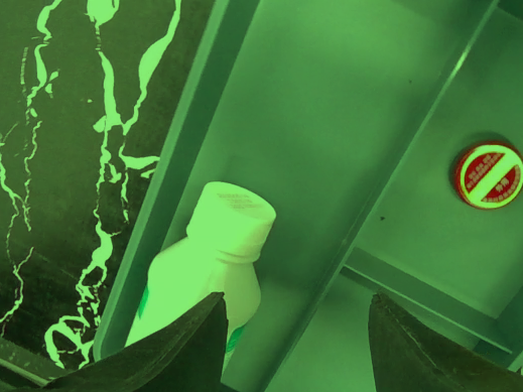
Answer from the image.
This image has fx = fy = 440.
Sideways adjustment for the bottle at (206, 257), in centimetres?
Probably 3.3 cm left.
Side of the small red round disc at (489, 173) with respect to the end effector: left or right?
That's right.
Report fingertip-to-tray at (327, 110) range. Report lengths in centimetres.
I estimate 7.7 cm.
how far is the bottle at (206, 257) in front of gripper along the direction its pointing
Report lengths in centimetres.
About 2.0 cm.
